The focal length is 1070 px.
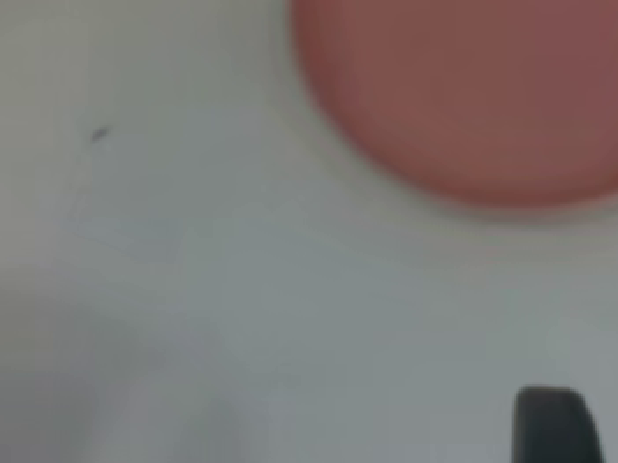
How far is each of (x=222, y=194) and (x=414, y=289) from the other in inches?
3.82

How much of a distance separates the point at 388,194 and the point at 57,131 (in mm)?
160

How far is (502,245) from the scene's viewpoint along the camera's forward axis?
439 millimetres

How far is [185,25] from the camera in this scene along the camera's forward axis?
50.4 centimetres

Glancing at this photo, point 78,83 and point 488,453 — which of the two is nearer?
point 488,453

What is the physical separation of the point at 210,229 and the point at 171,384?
0.224 ft

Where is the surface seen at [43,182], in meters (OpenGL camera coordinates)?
(-0.121, 0.023, -0.498)

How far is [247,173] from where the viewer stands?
0.475m

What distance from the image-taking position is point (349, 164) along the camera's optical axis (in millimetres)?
465

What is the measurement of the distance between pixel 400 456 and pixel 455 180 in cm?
11.5

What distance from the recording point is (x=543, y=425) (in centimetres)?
11.5

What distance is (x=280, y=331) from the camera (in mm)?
451

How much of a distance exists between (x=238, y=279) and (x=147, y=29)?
13.4cm

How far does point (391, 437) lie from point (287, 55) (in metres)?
0.178

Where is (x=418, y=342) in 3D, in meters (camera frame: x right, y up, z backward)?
(0.044, -0.045, -0.436)

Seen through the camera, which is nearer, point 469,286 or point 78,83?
point 469,286

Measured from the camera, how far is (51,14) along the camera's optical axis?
523 millimetres

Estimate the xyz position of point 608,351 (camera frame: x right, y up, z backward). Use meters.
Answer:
(0.117, -0.047, -0.416)

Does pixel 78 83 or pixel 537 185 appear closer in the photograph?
pixel 537 185

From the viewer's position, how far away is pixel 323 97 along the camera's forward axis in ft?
1.529

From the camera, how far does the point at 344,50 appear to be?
18.72 inches
